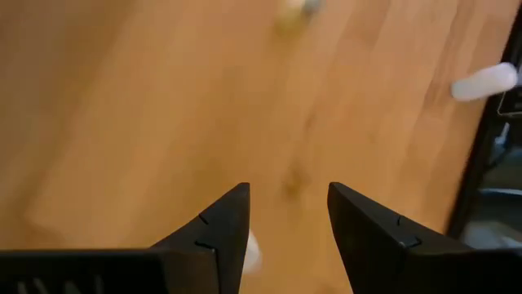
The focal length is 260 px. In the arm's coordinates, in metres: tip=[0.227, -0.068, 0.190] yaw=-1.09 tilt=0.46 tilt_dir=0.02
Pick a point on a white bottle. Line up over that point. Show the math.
White bottle: at (495, 78)
Spot straight below the gripper: (235, 175)
Offset right in the picture ≈ 0.302 m
Offset up in the picture ≈ 0.114 m
Picture right, in the arm's axes = (cos(yaw), sin(yaw)) = (cos(-1.09), sin(-1.09)) = (0.462, -0.887)
Picture up, in the arm's axes = (-sin(yaw), cos(yaw)) = (0.887, 0.462)
Move = offset right × picture right + offset up × picture up = 0.302 × (0.462, -0.887) + 0.114 × (0.887, 0.462) = (0.241, -0.215) m
Target = tip + move = (0.227, -0.068) + (0.241, -0.215) = (0.468, -0.283) m
Distance to move = √(0.241² + (-0.215)²) = 0.323 m
Lined up before the move (within 0.02 m)? 0.323 ≥ 0.02, so no
